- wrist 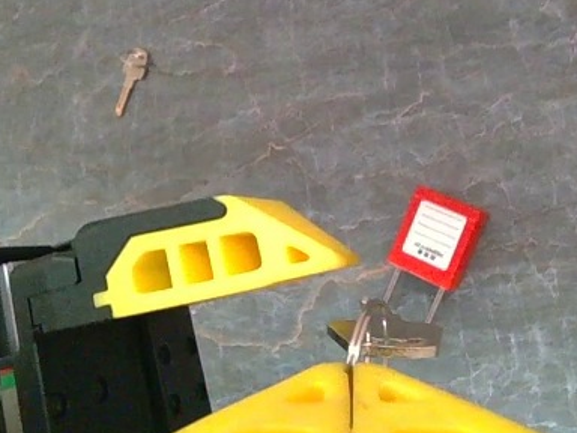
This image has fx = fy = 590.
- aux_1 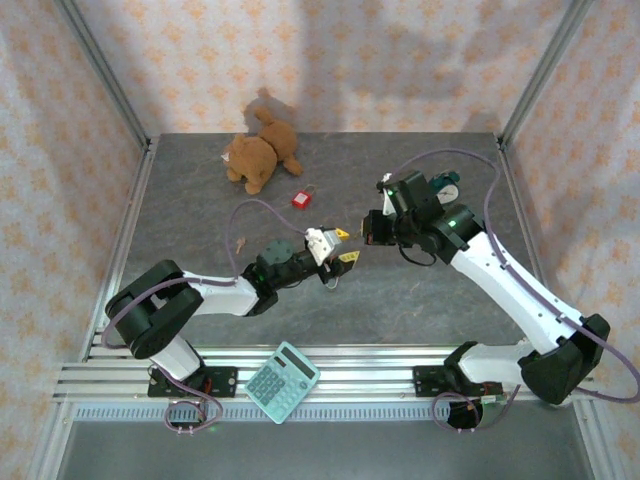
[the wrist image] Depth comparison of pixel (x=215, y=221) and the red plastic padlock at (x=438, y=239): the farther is the red plastic padlock at (x=438, y=239).
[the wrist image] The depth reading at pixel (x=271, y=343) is 376 millimeters.
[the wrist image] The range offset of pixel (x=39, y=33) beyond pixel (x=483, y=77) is 199 millimeters.
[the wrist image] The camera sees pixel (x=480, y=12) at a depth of 318 millimeters.
